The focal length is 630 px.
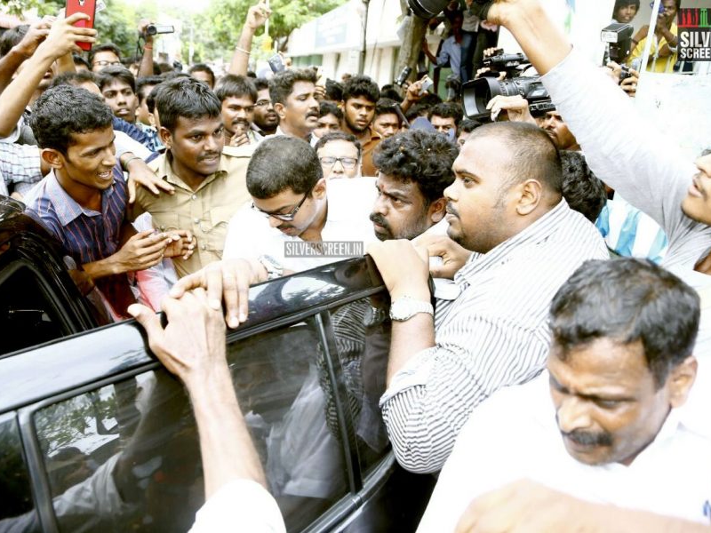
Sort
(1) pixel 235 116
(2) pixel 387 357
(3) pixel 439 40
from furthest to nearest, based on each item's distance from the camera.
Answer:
1. (3) pixel 439 40
2. (1) pixel 235 116
3. (2) pixel 387 357

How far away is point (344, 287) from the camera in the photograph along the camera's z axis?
1.69 meters

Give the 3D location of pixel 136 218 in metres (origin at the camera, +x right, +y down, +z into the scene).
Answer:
(-1.20, -0.26, 3.42)

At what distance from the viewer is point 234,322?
1392mm

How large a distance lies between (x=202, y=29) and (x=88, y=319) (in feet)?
209

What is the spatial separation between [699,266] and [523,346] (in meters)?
0.67

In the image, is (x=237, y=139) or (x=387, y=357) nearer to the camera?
(x=387, y=357)

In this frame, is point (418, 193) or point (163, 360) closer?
point (163, 360)

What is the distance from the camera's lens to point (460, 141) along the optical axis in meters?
4.85

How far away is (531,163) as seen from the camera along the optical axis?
195 cm

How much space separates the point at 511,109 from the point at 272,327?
92.2 inches

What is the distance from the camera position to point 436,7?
2.36 metres

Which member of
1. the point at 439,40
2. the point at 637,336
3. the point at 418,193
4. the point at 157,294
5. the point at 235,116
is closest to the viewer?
the point at 637,336

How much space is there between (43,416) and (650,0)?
238 inches

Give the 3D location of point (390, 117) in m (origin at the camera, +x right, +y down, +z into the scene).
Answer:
(0.35, -1.49, 6.28)

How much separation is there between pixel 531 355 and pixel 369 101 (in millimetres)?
4917

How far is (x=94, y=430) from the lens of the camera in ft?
3.87

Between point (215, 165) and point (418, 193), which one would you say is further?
point (215, 165)

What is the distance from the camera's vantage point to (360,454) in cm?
171

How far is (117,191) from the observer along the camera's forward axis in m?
3.19

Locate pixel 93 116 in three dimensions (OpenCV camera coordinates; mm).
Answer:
(-1196, -684, 2834)

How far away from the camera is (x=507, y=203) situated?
1917 millimetres

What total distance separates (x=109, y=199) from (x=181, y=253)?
0.50 meters
